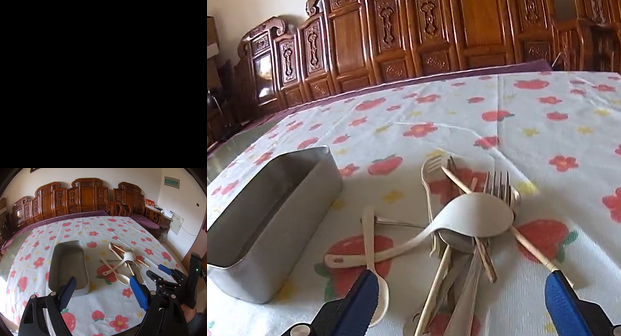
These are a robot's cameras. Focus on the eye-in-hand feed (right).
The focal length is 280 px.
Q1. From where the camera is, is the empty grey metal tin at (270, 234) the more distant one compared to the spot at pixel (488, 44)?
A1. No.

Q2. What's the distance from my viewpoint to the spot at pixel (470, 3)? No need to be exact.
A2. Roughly 118 cm.

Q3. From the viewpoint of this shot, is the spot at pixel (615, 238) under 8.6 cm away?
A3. No.

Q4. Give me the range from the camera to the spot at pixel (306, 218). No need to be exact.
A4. Roughly 29 cm.

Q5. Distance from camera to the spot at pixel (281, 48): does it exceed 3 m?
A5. No.

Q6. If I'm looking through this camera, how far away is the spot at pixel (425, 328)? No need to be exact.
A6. Roughly 17 cm.

